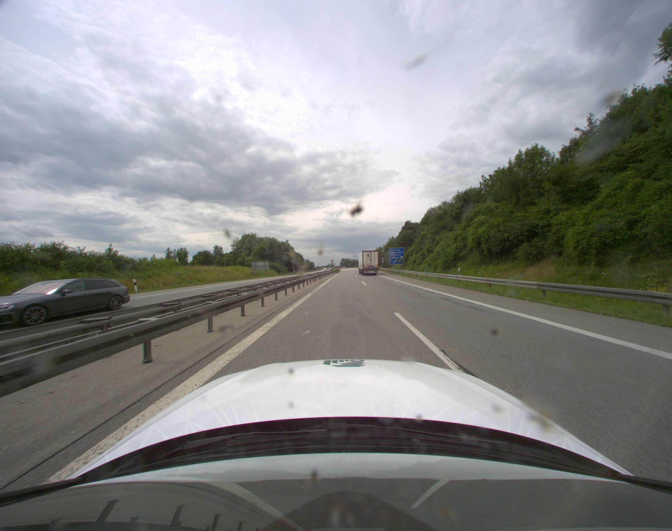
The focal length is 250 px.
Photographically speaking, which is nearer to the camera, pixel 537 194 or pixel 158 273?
pixel 537 194

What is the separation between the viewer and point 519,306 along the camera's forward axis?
8.98 m

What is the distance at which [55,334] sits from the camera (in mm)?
3897

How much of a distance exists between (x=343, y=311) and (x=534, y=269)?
16.1 m

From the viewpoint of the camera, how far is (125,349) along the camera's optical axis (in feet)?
11.3

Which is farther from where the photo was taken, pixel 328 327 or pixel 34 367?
pixel 328 327

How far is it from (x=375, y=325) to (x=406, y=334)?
105cm

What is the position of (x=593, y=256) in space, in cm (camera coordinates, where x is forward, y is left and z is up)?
(1312, -1319, 38)

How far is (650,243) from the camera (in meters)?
11.1

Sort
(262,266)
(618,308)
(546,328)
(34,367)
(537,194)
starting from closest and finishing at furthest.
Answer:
(34,367) → (546,328) → (618,308) → (537,194) → (262,266)

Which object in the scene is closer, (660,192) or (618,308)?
(618,308)

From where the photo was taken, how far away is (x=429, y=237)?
46.4 m

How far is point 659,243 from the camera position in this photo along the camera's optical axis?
11.0m

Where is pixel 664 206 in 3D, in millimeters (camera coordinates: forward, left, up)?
(10473, -13495, 2354)

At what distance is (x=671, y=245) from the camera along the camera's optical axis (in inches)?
452

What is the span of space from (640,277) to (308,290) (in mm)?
16233

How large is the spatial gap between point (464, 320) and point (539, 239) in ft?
52.9

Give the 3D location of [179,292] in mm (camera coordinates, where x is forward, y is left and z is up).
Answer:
(19491, 12494, -2169)

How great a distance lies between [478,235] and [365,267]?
1736 centimetres

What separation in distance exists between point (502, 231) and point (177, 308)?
2402cm

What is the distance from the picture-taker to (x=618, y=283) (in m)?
10.9

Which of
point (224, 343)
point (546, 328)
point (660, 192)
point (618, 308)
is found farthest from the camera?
point (660, 192)

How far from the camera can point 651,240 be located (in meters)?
10.9
